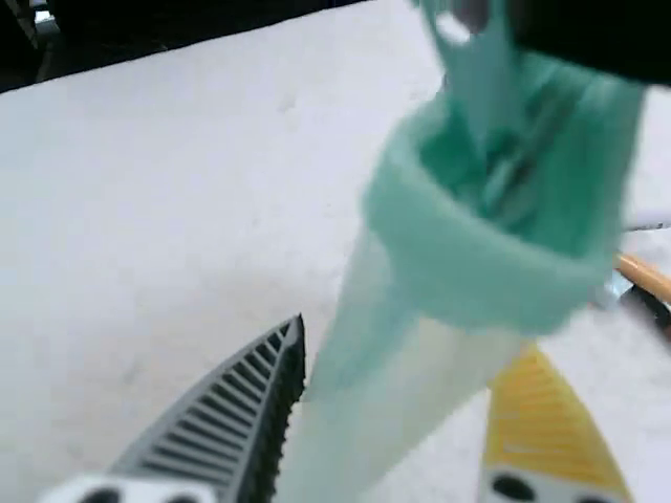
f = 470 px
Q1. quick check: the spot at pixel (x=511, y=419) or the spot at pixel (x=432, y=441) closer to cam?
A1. The spot at pixel (x=511, y=419).

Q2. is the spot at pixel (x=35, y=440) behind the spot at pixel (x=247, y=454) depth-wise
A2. Yes.

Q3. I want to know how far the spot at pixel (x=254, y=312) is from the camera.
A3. Approximately 0.303 metres.

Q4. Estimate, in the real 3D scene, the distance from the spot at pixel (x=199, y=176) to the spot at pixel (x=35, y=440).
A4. Approximately 0.208 metres.

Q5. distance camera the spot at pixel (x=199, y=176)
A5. Approximately 0.375 metres.

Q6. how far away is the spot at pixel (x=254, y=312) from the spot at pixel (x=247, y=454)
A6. Approximately 0.219 metres.

